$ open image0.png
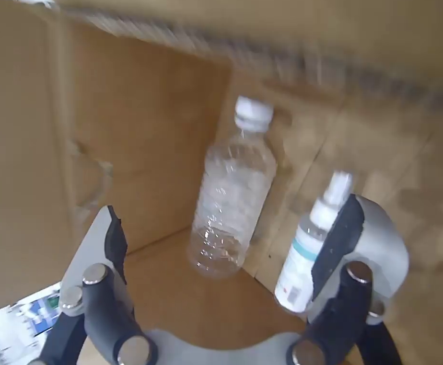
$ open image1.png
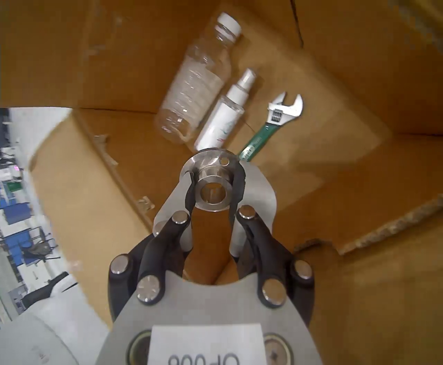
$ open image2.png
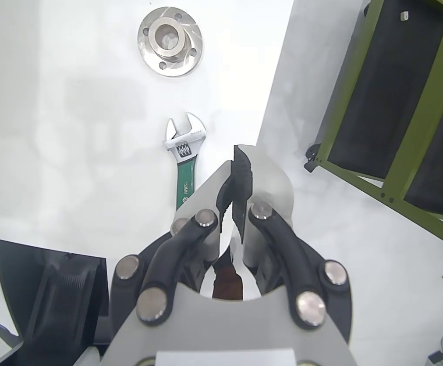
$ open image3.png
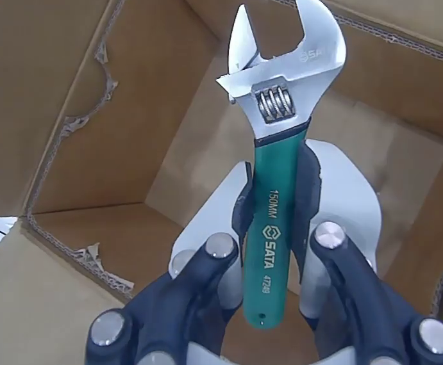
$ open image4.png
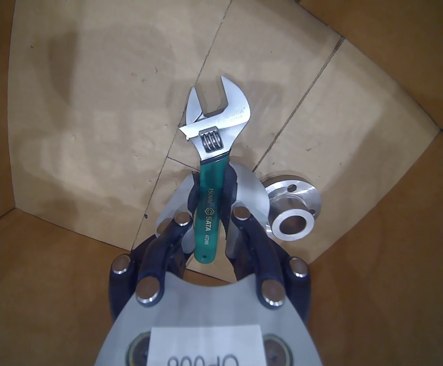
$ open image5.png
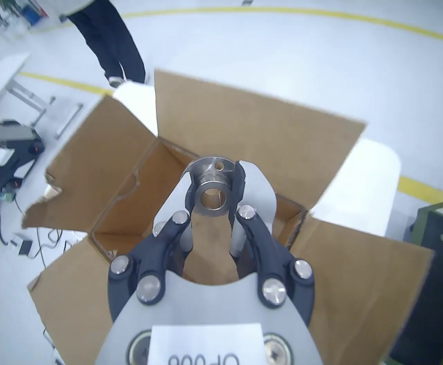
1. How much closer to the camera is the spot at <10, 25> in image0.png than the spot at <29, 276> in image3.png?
134 millimeters
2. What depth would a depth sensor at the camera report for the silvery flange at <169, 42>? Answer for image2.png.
169 millimeters
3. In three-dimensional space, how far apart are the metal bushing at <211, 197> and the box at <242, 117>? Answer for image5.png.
127 millimeters
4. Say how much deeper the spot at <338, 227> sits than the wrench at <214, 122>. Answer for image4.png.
45 millimeters
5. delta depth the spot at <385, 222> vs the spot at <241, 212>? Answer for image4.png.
36 millimeters
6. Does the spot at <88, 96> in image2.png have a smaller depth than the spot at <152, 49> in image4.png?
nope
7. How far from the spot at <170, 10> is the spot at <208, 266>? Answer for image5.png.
3055 millimeters
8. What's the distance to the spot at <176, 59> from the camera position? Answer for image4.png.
92 millimeters
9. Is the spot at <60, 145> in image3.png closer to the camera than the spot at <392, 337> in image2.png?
yep
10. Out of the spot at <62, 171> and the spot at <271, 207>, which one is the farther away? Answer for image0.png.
the spot at <271, 207>
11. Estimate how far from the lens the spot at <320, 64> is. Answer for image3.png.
111 millimeters
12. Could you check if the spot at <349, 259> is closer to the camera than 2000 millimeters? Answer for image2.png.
yep
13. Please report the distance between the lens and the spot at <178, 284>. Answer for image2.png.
70 millimeters
